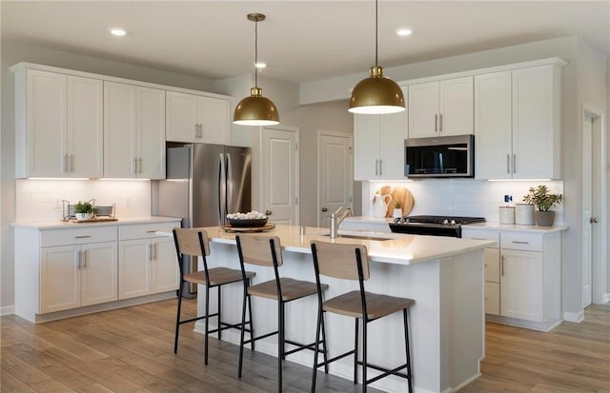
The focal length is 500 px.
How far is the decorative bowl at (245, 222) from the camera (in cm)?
406.6
